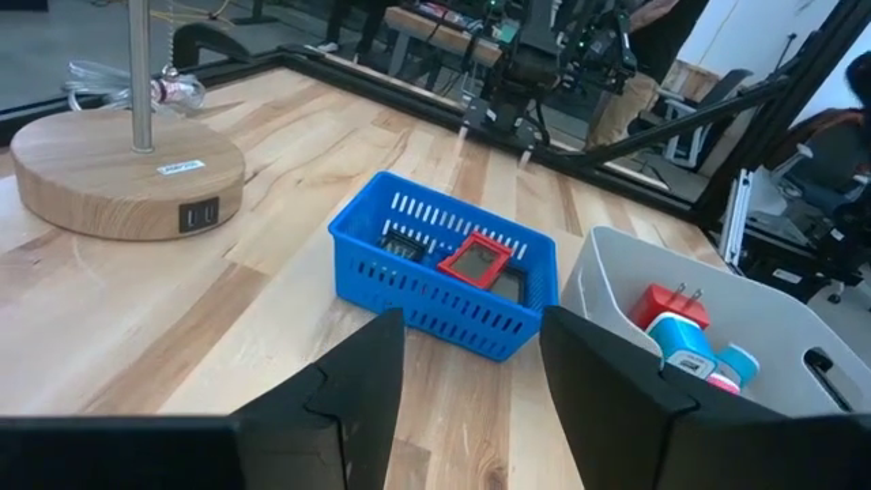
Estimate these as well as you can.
Operator: Along the approach direction, how far is the blue slatted plastic bin @ (457,312) past the fingertips? In cm, please. Return JSON.
Robot: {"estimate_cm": 15.5}
Operator: left or right for the red block @ (660,300)
Return JSON.
Robot: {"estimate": "right"}
Operator: Does the direction the gripper faces take it within 3 cm of the small red-framed digital clock @ (477,263)? Return JSON.
Robot: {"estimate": false}
